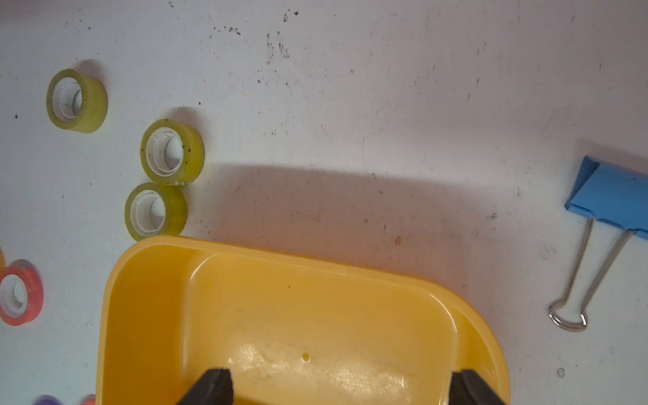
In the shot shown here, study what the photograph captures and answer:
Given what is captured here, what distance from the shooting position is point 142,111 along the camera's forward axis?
29.5 centimetres

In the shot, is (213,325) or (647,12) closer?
(647,12)

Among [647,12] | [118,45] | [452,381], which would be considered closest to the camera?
[452,381]

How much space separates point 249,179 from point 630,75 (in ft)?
0.873

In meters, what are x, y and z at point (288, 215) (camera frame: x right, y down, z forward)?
(-0.027, 0.010, 0.252)

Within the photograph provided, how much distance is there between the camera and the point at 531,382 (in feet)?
0.649

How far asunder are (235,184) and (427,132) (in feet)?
0.508

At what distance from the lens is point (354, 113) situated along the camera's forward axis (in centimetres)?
23.6

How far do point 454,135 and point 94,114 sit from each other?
1.001 feet

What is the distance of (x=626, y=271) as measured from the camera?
18.1 cm

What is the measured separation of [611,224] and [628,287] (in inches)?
1.54

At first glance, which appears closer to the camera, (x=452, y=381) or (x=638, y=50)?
(x=452, y=381)

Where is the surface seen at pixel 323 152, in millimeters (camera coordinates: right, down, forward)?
(1, -35, 243)

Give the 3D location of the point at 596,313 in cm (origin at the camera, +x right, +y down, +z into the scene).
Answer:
(17.2, 6.6, 18.6)

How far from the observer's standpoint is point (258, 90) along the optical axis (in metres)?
0.260

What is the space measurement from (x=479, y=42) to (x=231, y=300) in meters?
0.256

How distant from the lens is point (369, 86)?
23.2 cm

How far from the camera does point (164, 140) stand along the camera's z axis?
276 millimetres

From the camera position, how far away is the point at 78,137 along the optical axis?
0.318 m

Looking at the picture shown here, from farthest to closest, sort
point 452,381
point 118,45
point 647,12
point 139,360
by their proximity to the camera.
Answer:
1. point 118,45
2. point 139,360
3. point 647,12
4. point 452,381

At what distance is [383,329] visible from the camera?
227 mm

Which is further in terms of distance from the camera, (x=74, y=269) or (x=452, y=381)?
(x=74, y=269)

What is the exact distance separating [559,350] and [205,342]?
262 mm
